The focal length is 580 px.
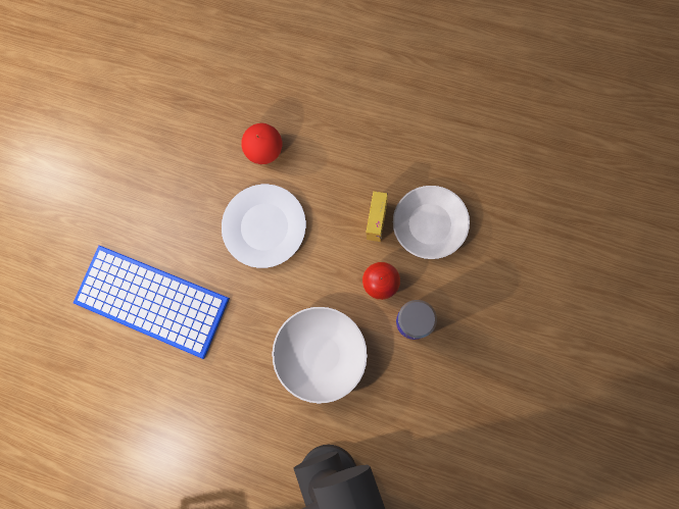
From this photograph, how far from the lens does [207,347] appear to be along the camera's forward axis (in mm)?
1136

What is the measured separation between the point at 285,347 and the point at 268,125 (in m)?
0.437

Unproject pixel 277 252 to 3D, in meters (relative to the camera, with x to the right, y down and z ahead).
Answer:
(-0.125, -0.004, 1.160)

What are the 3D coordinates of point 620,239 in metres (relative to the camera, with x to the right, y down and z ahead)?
(0.528, -0.029, 1.132)

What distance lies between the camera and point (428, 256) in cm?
112.8

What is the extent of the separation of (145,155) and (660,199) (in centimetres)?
102.8

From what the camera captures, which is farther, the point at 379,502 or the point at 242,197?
the point at 242,197

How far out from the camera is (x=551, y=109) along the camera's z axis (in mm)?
1181

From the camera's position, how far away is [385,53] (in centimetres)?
122.4

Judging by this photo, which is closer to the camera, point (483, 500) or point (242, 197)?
point (483, 500)

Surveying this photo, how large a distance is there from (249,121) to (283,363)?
508 millimetres

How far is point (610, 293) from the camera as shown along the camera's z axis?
1.117 meters

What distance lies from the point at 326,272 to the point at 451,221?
0.869 feet

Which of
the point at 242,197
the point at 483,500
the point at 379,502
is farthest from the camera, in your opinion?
the point at 242,197

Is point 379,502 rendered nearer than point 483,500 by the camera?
Yes

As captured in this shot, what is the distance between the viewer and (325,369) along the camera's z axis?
1.123 metres

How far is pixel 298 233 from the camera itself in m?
1.160

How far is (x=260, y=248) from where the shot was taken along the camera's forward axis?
46.06 inches

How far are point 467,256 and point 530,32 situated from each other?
48.3cm

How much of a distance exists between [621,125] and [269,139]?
68.6 cm

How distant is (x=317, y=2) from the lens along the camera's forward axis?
4.115 ft

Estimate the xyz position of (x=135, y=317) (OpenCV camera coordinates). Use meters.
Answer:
(-0.411, 0.127, 1.150)

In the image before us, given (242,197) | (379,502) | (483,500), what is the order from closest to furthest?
(379,502) → (483,500) → (242,197)
